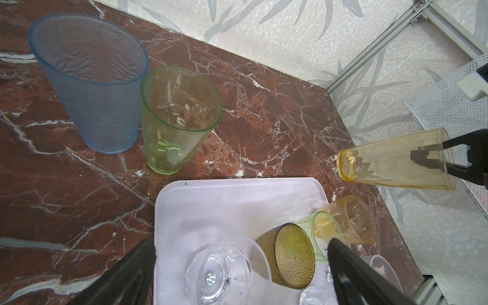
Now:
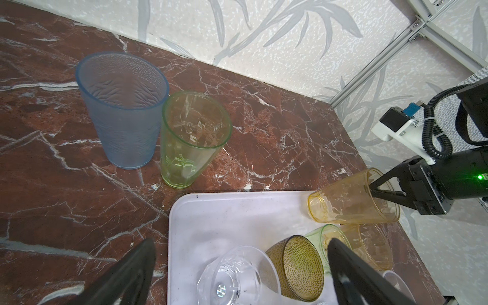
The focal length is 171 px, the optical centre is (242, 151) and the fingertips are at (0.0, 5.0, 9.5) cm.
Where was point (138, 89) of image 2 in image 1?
[115, 63]
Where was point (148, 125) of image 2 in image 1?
[126, 104]
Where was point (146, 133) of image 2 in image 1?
[124, 114]
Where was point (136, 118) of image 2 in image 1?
[110, 96]
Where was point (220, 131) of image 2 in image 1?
[209, 113]
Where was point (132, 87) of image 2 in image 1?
[107, 60]
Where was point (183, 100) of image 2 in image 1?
[166, 78]
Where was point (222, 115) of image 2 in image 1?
[211, 96]
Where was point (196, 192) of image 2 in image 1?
[185, 179]
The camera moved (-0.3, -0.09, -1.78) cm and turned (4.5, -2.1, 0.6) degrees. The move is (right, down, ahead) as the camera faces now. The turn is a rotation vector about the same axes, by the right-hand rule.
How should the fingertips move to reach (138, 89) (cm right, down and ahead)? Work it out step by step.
In image 1: (115, 63)
Lens distortion: small, but non-square pixels can throw off triangulation
Depth by eye ≈ 23.5 cm
Right of the camera ≈ -14.2 cm
Down from the camera ≈ -8.0 cm
From the fingertips = (right, down, depth) - fingertips = (-14.2, -8.0, 23.5) - (0.0, 5.0, 9.5) = (-14.2, -13.0, 14.0) cm
Between the fingers? no
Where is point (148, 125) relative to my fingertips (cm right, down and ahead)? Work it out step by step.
In image 1: (126, 104)
Lens distortion: small
Without the rotation = (126, 104) rotated by (-4.5, 2.1, -0.6) degrees = (136, 120)
Parallax in x = 136 - 148 = -12 px
Pixels from centre = 136 - 242 = -106 px
Depth = (focal length × move right - pixels from centre × move ahead) / parallax = (171 × (-0.3) - (-106) × (-1.78)) / (-12) = (-51.3 - 188.68) / (-12) = -239.98 / (-12) = 20.0 cm
Right of the camera = (x - centre x) × depth / focal length = (148 - 242) × 20.0 / 171 = -11.0 cm
Down from the camera = (y - centre y) × depth / focal length = (125 - 151) × 20.0 / 171 = -3.0 cm
From the fingertips = (right, down, depth) - fingertips = (-11.0, -3.0, 20.0) - (0.0, 5.0, 9.5) = (-11.0, -8.0, 10.5) cm
Between the fingers? no
